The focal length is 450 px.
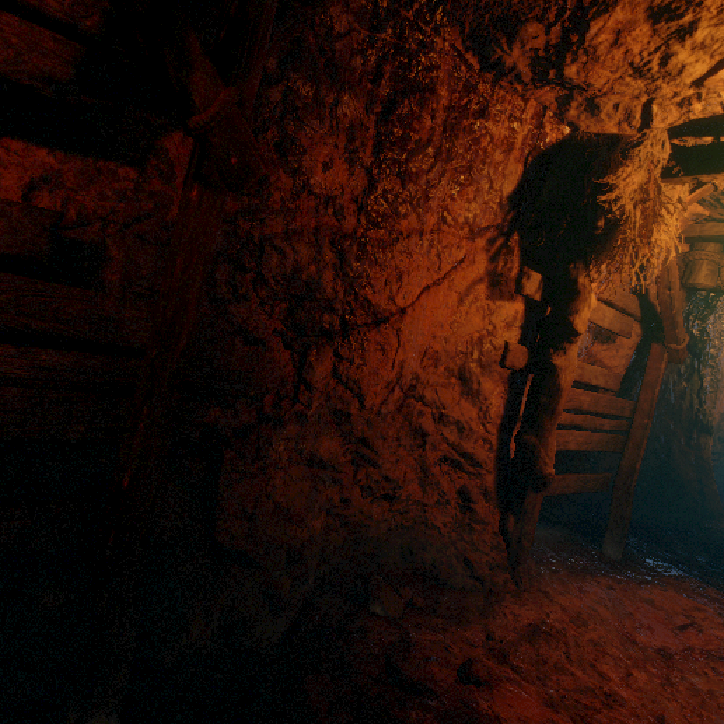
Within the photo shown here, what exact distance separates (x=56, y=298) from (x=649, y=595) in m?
6.17

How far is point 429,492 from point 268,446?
1.97 meters

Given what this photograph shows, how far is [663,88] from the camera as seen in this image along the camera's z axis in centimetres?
348

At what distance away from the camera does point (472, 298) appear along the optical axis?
168 inches

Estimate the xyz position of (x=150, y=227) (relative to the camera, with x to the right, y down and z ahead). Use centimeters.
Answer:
(-113, -72, 230)

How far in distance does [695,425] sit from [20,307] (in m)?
10.5

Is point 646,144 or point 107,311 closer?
point 107,311

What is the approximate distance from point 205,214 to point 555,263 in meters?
3.86

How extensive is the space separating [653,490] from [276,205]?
338 inches

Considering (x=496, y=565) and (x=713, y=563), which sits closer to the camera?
(x=496, y=565)

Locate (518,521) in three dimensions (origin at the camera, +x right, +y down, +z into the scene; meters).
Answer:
(1.48, 1.50, 4.44)

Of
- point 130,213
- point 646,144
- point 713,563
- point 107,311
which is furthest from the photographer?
point 713,563

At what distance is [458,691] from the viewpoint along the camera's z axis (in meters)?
2.96

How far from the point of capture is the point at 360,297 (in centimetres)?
333

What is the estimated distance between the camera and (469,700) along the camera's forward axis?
2.87m

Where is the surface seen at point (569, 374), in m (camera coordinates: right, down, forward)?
(1.92, 0.11, 4.32)

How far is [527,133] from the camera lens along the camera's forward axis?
13.4 feet

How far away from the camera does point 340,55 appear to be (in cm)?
291

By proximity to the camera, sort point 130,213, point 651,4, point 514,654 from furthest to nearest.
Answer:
point 514,654 > point 651,4 > point 130,213

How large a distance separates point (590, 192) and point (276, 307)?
3.11 m

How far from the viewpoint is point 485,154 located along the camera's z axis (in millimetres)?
3909

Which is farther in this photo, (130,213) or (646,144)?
(646,144)

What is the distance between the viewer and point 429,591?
167 inches
